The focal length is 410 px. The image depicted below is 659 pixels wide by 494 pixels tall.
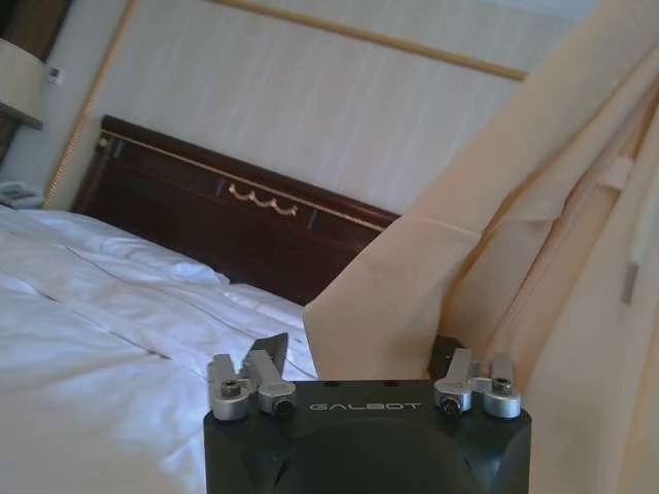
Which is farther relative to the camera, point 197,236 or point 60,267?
point 197,236

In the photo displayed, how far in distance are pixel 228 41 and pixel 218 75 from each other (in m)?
0.190

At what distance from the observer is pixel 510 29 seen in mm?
1843

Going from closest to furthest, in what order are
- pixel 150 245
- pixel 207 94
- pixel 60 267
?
pixel 60 267
pixel 150 245
pixel 207 94

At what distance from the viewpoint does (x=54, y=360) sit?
0.559 metres

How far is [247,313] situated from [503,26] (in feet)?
5.760

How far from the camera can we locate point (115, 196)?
2038 mm

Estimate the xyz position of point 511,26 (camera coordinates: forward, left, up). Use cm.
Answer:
(184.3, -82.2, 103.8)

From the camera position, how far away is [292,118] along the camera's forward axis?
197.0 cm

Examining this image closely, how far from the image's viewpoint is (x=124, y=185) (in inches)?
80.16

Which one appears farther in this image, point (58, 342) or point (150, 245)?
point (150, 245)

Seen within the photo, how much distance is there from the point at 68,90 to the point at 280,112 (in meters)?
1.245

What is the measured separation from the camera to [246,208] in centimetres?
190.5

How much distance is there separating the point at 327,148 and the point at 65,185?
1412mm

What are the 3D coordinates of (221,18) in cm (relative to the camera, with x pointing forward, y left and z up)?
(211.4, 57.6, 123.3)

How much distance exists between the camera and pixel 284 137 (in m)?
1.964

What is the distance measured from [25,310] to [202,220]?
4.232ft

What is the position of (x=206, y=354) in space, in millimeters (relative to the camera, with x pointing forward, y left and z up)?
(737, 228, -186)

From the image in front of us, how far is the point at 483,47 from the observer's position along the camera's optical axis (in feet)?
6.080

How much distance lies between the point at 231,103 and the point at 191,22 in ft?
1.790

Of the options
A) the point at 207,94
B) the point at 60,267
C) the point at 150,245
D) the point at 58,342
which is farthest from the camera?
the point at 207,94

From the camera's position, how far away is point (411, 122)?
186.6cm
